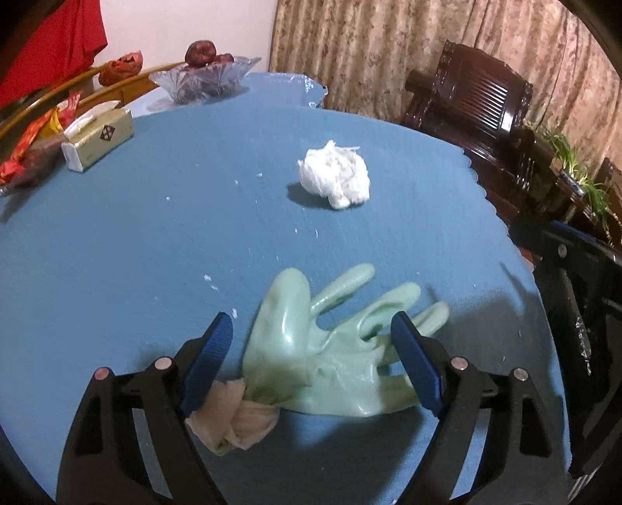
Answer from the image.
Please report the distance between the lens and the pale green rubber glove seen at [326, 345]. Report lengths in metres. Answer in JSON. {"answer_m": 0.106}
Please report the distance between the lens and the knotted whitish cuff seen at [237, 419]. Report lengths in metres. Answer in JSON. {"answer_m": 0.077}
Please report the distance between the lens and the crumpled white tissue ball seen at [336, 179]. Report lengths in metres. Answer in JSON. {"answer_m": 0.180}
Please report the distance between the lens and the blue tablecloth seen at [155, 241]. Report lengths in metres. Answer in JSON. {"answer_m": 0.154}
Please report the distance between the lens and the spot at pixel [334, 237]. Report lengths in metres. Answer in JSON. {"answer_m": 0.176}
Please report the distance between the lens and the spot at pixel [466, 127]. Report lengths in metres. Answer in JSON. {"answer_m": 1.204}
